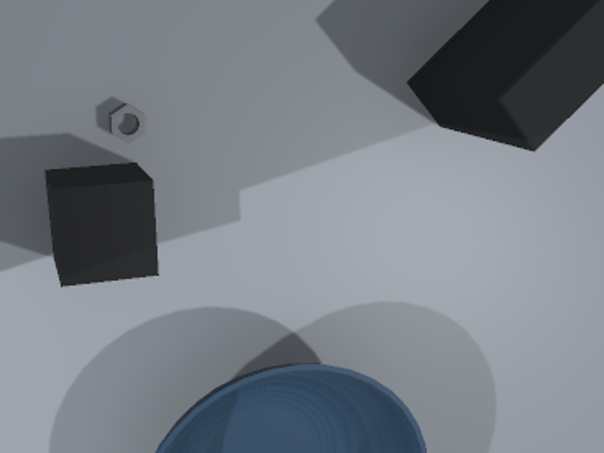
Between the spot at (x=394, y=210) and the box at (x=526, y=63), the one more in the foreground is the box at (x=526, y=63).
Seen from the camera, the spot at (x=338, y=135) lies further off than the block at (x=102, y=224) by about 3.1 inches.
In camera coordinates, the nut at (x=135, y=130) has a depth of 14.9 inches.
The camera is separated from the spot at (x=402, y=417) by 16.8 inches.
